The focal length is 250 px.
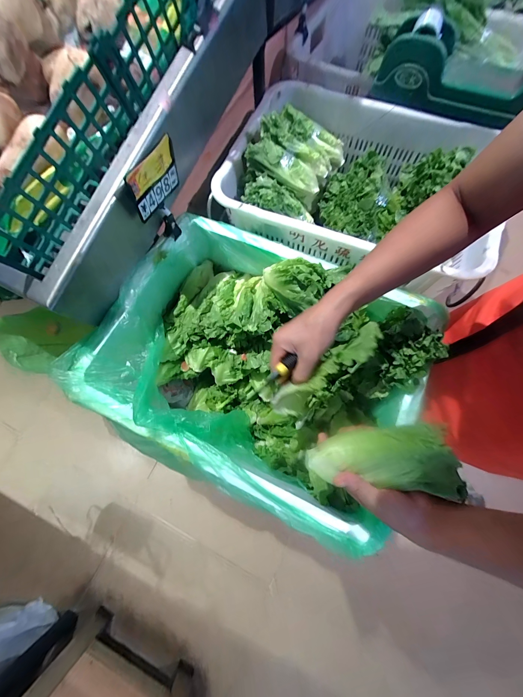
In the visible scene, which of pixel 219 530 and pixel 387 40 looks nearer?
pixel 387 40

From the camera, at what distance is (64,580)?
2.995 ft

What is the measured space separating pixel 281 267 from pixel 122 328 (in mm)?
330

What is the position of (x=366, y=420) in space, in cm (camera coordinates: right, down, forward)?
(21.9, 15.0, 52.4)

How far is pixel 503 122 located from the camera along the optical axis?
1.755ft

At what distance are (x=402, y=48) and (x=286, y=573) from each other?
1502mm

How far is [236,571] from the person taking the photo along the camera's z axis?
91.2 cm

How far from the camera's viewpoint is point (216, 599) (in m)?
0.880

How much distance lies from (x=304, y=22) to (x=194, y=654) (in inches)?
74.49

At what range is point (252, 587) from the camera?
2.926 ft

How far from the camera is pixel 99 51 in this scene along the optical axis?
15.10 inches

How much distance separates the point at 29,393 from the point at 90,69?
122.5 centimetres

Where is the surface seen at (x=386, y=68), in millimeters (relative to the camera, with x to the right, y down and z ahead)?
(272, -611, 549)

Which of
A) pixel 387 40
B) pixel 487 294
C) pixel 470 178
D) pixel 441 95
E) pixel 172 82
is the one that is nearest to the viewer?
pixel 470 178

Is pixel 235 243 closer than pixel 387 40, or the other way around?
pixel 235 243

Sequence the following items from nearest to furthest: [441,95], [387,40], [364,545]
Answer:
1. [364,545]
2. [441,95]
3. [387,40]

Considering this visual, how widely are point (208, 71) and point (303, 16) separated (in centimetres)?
41.2

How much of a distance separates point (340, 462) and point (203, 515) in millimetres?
928

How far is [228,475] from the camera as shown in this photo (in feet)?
1.350

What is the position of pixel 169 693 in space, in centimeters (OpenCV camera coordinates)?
(-27.0, 101.8, 74.3)

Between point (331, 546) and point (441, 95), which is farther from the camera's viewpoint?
point (441, 95)

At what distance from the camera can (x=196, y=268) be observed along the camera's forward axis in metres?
0.648

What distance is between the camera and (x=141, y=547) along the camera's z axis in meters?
0.943
